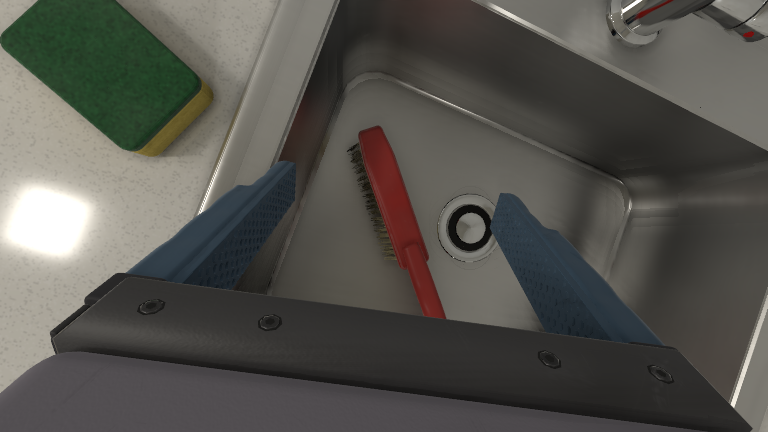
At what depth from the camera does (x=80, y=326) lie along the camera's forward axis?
63mm

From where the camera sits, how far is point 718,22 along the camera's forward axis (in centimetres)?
25.5

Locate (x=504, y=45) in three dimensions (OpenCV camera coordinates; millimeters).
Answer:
(109, -154, 313)

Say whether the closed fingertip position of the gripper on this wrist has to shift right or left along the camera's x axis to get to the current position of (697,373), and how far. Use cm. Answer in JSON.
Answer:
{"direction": "right", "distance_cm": 6.1}

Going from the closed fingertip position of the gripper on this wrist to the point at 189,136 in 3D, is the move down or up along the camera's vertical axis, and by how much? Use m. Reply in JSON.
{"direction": "up", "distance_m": 0.045}

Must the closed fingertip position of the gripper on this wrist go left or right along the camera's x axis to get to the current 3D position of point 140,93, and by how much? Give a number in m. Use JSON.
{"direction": "left", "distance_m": 0.156}

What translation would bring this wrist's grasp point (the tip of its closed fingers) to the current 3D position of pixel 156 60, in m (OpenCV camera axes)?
(-0.146, -0.083, 0.004)

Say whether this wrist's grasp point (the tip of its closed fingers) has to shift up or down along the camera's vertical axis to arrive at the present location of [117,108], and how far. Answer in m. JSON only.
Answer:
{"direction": "up", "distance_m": 0.053}

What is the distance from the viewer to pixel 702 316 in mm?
370

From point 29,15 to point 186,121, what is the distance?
0.310 ft

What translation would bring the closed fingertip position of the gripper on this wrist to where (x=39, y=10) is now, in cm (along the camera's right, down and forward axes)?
(-20.8, -10.8, -0.7)

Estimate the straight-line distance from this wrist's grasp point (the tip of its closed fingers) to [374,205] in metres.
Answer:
0.210

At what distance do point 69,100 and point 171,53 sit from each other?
64mm

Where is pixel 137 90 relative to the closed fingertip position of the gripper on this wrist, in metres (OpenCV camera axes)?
(-0.157, -0.064, 0.003)

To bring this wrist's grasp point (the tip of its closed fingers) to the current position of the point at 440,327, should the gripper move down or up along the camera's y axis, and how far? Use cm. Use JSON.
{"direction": "down", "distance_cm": 3.7}

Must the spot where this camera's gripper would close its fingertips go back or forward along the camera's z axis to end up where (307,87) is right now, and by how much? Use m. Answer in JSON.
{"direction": "forward", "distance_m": 0.053}

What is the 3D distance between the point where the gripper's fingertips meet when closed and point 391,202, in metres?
0.172

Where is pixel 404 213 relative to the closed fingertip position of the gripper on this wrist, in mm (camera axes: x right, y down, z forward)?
(15, 9, 174)

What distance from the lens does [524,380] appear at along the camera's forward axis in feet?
0.218

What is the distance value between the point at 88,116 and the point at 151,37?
0.061 m
